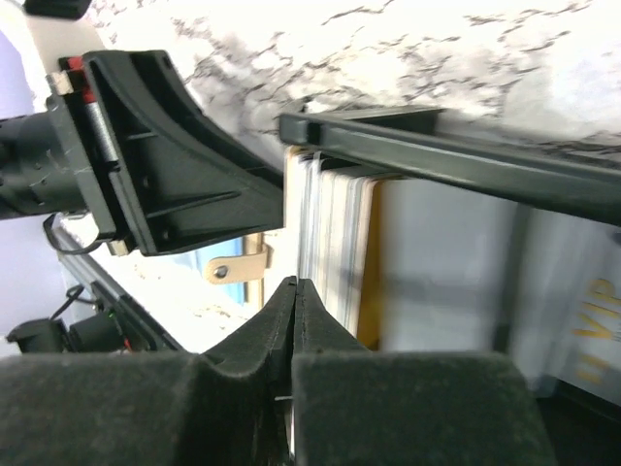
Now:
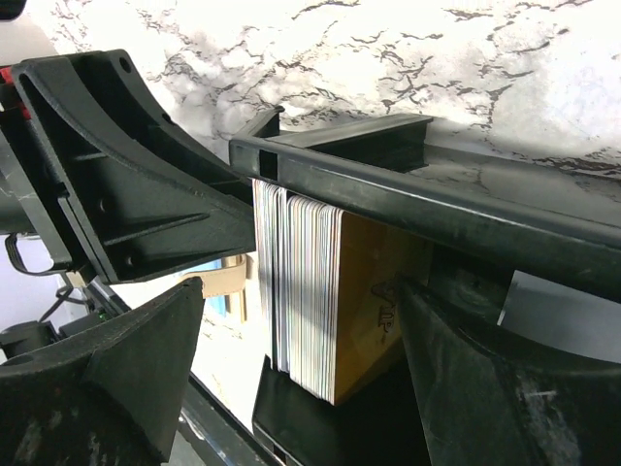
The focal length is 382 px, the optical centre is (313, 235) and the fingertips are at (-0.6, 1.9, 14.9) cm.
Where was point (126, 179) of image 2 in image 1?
[169, 158]
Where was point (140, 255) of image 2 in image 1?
[175, 231]
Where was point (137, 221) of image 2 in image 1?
[174, 198]
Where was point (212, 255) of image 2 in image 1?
[240, 232]
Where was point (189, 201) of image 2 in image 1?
[223, 180]
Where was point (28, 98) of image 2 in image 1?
[95, 82]
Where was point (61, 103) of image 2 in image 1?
[122, 87]
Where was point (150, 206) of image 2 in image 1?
[188, 184]
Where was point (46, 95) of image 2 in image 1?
[109, 80]
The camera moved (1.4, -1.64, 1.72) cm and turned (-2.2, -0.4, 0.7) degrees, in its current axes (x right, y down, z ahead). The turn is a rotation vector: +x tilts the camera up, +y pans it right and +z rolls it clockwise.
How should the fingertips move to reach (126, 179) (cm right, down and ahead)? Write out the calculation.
Match in image 1: (169, 158)
Lens distortion: small
With the camera's turn undone = (169, 158) rotated by (2.2, 0.4, -0.7) degrees = (170, 145)
Shift in x = 170 − 126 = 44 px
Pixels from centre = 170 − 313 = -143 px
Depth = (focal length × move right − pixels from centre × move ahead) / shift = (382 × 1.4 − (-143) × 1.72) / 44 = (534.8 − (-245.96)) / 44 = 780.76 / 44 = 17.7 cm
Right of the camera = (x − centre x) × depth / focal length = (126 − 313) × 17.7 / 382 = -8.7 cm
Down from the camera = (y − centre y) × depth / focal length = (179 − 235) × 17.7 / 382 = -2.6 cm
Offset = (right, down, depth) − fingertips = (-8.7, -2.6, 17.7) − (-0.6, 1.9, 14.9) = (-8.1, -4.5, 2.8) cm
Is that point where the fingertips would close? no
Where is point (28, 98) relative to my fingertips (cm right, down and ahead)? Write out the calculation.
Match in image 1: (95, 82)
Lens distortion: small
With the camera's turn undone = (95, 82) rotated by (2.2, 0.4, -0.7) degrees = (93, 68)
Shift in x = 93 − 28 = 65 px
Pixels from centre = 93 − 313 = -220 px
Depth = (focal length × move right − pixels from centre × move ahead) / shift = (382 × 1.4 − (-220) × 1.72) / 65 = (534.8 − (-378.4)) / 65 = 913.2 / 65 = 14.0 cm
Right of the camera ≈ -10.6 cm
Down from the camera ≈ -5.1 cm
Offset = (right, down, depth) − fingertips = (-10.6, -5.1, 14.0) − (-0.6, 1.9, 14.9) = (-10.0, -7.0, -0.9) cm
Is that point where the fingertips would close? no
